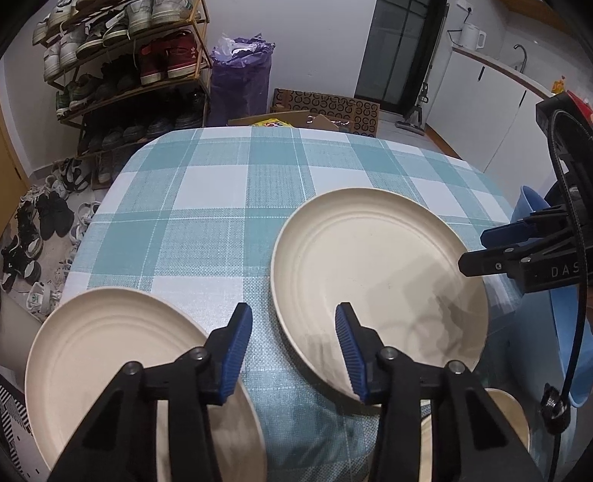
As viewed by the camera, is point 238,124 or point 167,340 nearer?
point 167,340

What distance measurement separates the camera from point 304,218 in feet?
0.634

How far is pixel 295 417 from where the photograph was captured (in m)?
0.117

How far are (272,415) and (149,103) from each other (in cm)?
105.6

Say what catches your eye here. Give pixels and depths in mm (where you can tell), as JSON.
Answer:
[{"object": "teal plaid cloth", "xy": [227, 207], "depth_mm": 220}, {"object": "floor", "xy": [53, 253]}]

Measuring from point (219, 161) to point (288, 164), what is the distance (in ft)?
0.280

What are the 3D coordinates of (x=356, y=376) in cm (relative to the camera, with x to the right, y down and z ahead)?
(2.3, 5.0, 7.5)

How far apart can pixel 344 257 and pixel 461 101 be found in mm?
1807

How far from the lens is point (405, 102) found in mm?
1486

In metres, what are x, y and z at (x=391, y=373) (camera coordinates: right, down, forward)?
(0.032, 0.045, 0.065)

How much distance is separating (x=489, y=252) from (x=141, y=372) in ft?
0.682

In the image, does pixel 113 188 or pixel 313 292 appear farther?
pixel 113 188

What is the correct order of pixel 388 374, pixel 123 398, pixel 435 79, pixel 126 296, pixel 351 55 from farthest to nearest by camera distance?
pixel 435 79 > pixel 351 55 > pixel 126 296 > pixel 388 374 > pixel 123 398

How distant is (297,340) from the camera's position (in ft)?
0.450

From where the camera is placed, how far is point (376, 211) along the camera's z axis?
0.224m

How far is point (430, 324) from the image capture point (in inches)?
6.48

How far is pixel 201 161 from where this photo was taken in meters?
0.263

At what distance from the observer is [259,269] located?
18.3 centimetres
